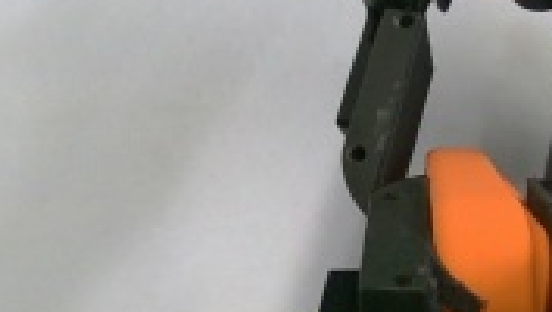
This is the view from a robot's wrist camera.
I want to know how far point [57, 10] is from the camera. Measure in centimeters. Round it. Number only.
31
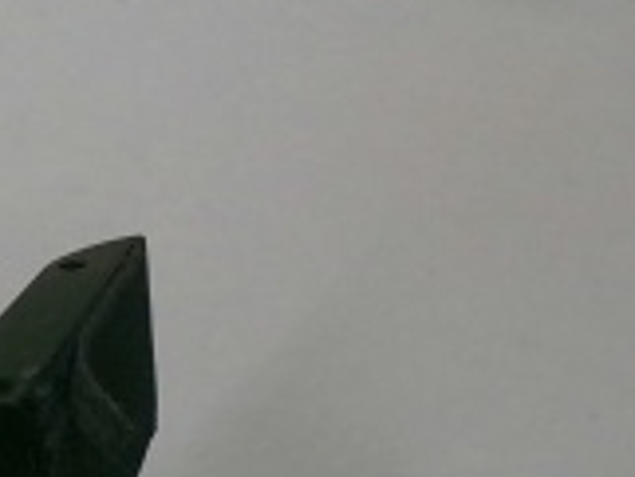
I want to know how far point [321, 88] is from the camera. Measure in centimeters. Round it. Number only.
26
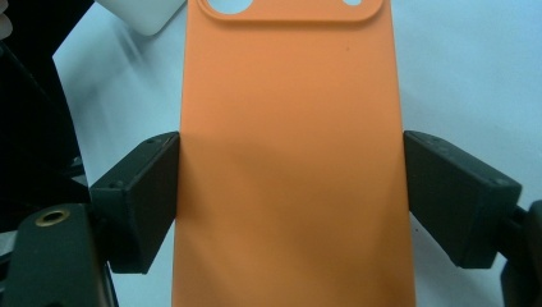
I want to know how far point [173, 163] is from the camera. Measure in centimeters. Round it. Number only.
8
